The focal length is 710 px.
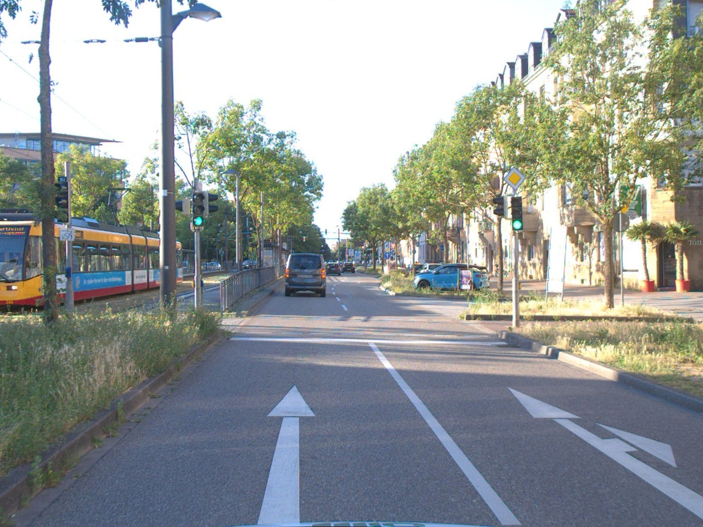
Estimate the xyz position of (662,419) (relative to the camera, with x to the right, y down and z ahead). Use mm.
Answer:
(3175, 1520, 7357)

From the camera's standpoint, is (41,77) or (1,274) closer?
(41,77)

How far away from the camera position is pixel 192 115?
19.9 metres

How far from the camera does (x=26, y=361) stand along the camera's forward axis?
7.24 m

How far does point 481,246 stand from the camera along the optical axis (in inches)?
2852

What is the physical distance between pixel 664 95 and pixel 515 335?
30.4 ft

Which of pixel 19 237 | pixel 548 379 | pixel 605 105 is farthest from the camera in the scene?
pixel 19 237

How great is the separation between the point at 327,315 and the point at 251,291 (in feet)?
33.5

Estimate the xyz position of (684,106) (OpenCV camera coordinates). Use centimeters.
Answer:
(875, -392, 1890)

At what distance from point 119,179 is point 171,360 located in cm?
3876

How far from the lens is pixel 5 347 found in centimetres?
796

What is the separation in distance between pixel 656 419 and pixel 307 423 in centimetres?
357

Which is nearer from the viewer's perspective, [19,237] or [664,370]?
[664,370]

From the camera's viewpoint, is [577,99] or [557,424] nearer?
[557,424]

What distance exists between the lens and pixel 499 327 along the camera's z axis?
17.7 meters

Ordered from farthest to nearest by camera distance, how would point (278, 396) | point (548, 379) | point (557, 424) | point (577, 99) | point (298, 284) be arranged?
point (298, 284), point (577, 99), point (548, 379), point (278, 396), point (557, 424)

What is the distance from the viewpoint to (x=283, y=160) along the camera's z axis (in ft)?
102

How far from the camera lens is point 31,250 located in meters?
23.1

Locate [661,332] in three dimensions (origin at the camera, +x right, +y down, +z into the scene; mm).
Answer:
(5655, 1203, 13107)

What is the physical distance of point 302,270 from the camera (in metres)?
31.1

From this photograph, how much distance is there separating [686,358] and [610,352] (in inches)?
42.5

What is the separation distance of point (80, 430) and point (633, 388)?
6929mm

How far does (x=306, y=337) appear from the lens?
15.0 meters
